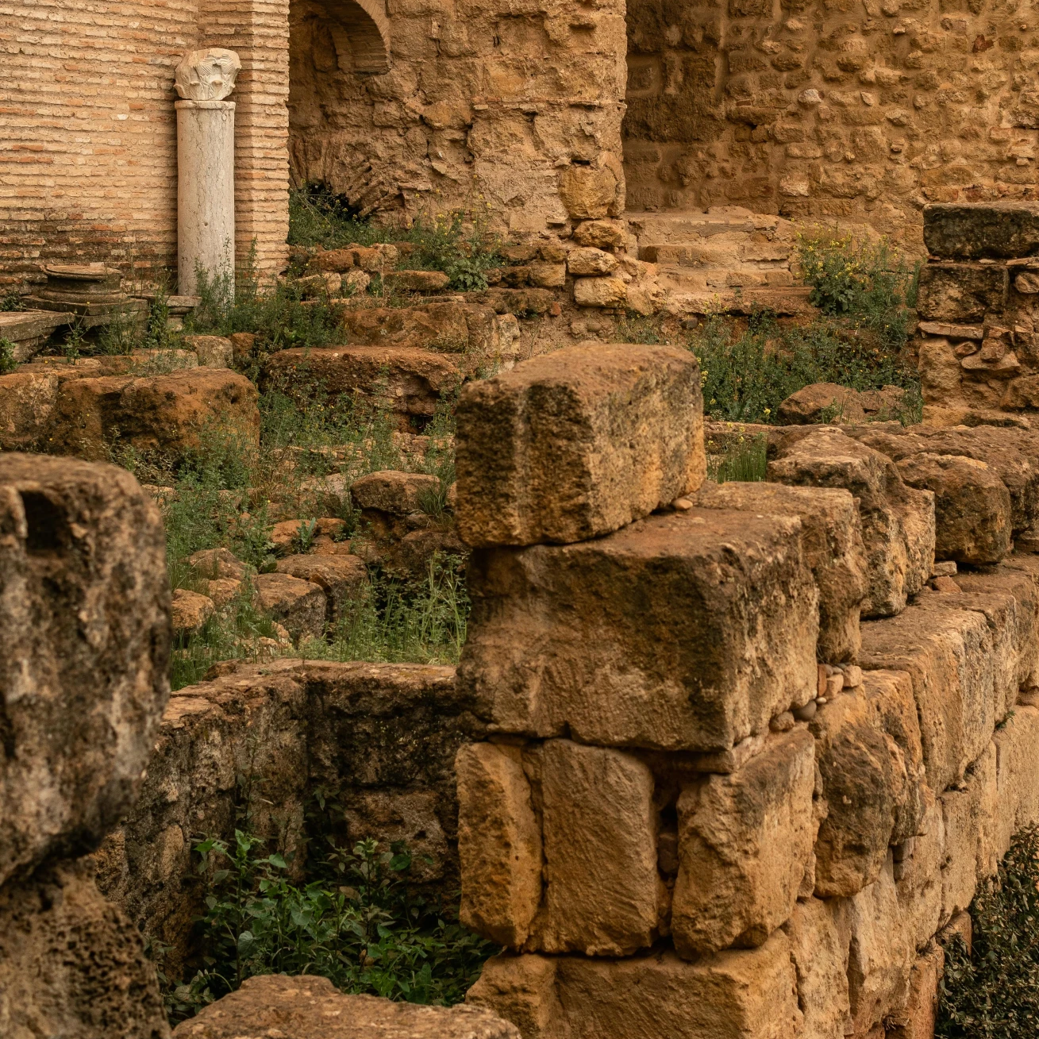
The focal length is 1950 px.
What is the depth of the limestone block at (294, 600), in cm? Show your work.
Edge pixels: (254, 604), (326, 604)
Physical span ≈ 24.9 cm
Apparent span = 326 - 254 = 72 px
Distance from the camera = focal length * physical span / apparent span = 1950 * 24.9 / 72 = 674.4 cm
